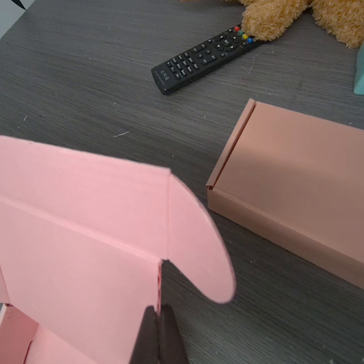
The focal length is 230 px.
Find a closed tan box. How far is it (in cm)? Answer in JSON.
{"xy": [331, 198], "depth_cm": 17.7}
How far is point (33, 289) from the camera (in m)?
0.15
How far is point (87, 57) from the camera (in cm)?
40.5
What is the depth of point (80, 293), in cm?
13.0
